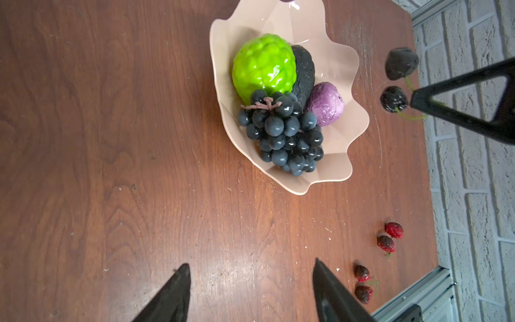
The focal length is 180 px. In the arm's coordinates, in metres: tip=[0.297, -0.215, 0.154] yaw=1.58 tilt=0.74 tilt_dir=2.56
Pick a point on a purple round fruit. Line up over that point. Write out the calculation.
Purple round fruit: pixel (326, 104)
Spot straight below the gripper: (198, 225)
Error right in the image: about 0.153 m
Error up in the image: about 0.148 m
Image right, in the arm's axes = (cos(yaw), sin(yaw)) = (cos(1.58), sin(1.58)) = (-0.009, 1.000)
Image up, in the arm's axes = (-sin(yaw), cos(yaw)) = (-1.000, -0.009)
Move = error right * image right + error up * image up = 0.153 * (-0.009, 1.000) + 0.148 * (-1.000, -0.009) = (-0.149, 0.152) m
New position = tip + move = (0.297, -0.215) + (-0.149, 0.152) = (0.148, -0.063) m
Distance to move = sqrt((-0.149)^2 + 0.152^2) = 0.213 m
Already lined up (within 0.02 m)? 0.213 >= 0.02, so no
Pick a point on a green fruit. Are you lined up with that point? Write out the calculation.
Green fruit: pixel (263, 67)
Spot straight below the gripper: (198, 225)
Error right in the image: about 0.045 m
Error up in the image: about 0.157 m
Image right, in the arm's axes = (cos(yaw), sin(yaw)) = (cos(1.58), sin(1.58)) = (-0.009, 1.000)
Image up, in the arm's axes = (-sin(yaw), cos(yaw)) = (-1.000, -0.009)
Move = error right * image right + error up * image up = 0.045 * (-0.009, 1.000) + 0.157 * (-1.000, -0.009) = (-0.157, 0.044) m
New position = tip + move = (0.297, -0.215) + (-0.157, 0.044) = (0.140, -0.171) m
Distance to move = sqrt((-0.157)^2 + 0.044^2) = 0.163 m
Lined up (within 0.02 m)? 0.163 >= 0.02, so no
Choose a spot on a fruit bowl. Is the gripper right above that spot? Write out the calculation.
Fruit bowl: pixel (295, 19)
Spot straight below the gripper: (198, 225)
Error right in the image: about 0.126 m
Error up in the image: about 0.278 m
Image right, in the arm's axes = (cos(yaw), sin(yaw)) = (cos(1.58), sin(1.58)) = (-0.009, 1.000)
Image up, in the arm's axes = (-sin(yaw), cos(yaw)) = (-1.000, -0.009)
Move = error right * image right + error up * image up = 0.126 * (-0.009, 1.000) + 0.278 * (-1.000, -0.009) = (-0.279, 0.123) m
New position = tip + move = (0.297, -0.215) + (-0.279, 0.123) = (0.018, -0.092) m
Distance to move = sqrt((-0.279)^2 + 0.123^2) = 0.305 m
Lined up (within 0.02 m)? 0.305 >= 0.02, so no
